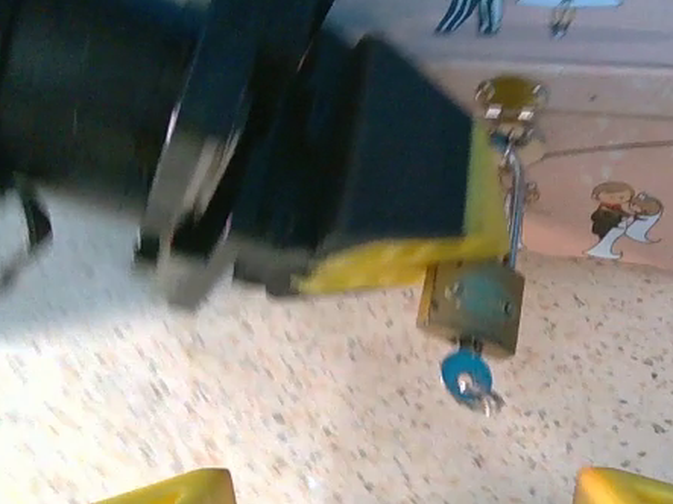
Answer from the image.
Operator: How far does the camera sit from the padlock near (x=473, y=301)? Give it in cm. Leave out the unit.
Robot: 16.5
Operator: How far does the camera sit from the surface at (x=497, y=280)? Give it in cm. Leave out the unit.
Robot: 17.0
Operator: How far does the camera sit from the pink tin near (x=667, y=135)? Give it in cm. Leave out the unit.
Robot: 18.4
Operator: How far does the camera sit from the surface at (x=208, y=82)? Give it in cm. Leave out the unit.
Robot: 10.3
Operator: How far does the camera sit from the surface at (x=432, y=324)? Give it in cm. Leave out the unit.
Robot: 16.1
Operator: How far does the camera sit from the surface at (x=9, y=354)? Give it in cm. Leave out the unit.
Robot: 27.9
